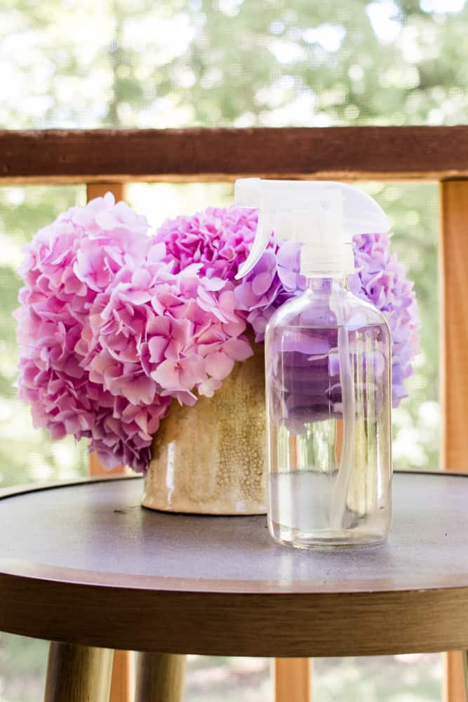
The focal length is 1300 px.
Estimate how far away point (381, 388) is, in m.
0.789
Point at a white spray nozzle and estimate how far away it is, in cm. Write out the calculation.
Location: (310, 220)
Endpoints: (236, 203), (387, 230)
Apparent size = √((387 − 236)² + (230 − 203)²) = 153 px
Physical size ≈ 9.4 cm
Distance = focal length × physical size / apparent size = 1300 × 9.4 / 153 = 79.9 cm
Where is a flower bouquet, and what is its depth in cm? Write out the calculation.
Location: (172, 342)
Endpoints: (18, 342), (417, 342)
Apparent size = 417 − 18 = 399 px
Physical size ≈ 26.4 cm
Distance = focal length × physical size / apparent size = 1300 × 26.4 / 399 = 86.0 cm
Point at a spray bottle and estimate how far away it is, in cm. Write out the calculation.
Location: (325, 372)
Endpoints: (311, 184), (336, 543)
Apparent size = √((336 − 311)² + (543 − 184)²) = 360 px
Physical size ≈ 21.8 cm
Distance = focal length × physical size / apparent size = 1300 × 21.8 / 360 = 78.7 cm
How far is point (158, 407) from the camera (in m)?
0.858
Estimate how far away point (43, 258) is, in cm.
86.8
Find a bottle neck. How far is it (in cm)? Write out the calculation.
Location: (327, 284)
Endpoints: (305, 285), (347, 283)
Apparent size = √((347 − 305)² + (285 − 283)²) = 42 px
Physical size ≈ 2.6 cm
Distance = focal length × physical size / apparent size = 1300 × 2.6 / 42 = 80.5 cm
